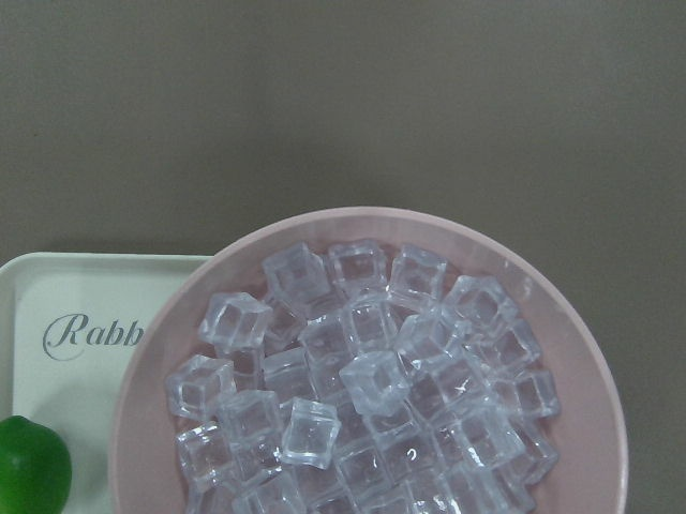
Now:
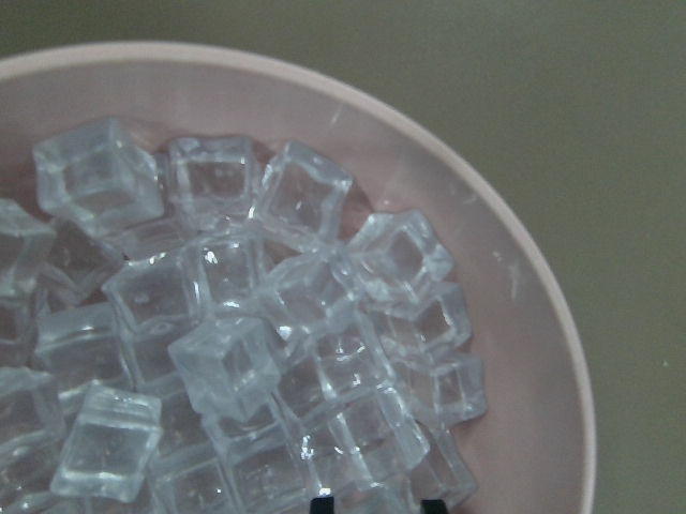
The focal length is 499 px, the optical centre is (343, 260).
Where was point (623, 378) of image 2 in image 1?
out of view
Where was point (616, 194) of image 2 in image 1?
out of view
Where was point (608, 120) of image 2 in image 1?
out of view
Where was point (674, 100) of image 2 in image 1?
out of view
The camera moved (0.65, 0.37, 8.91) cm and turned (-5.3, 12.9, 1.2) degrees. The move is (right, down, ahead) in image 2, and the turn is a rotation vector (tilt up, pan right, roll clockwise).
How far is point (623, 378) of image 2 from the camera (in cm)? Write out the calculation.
In image 1: out of view, so can't triangulate
Estimated depth ≈ 25.2 cm
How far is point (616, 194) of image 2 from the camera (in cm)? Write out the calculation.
In image 1: out of view, so can't triangulate
Estimated depth ≈ 24.3 cm
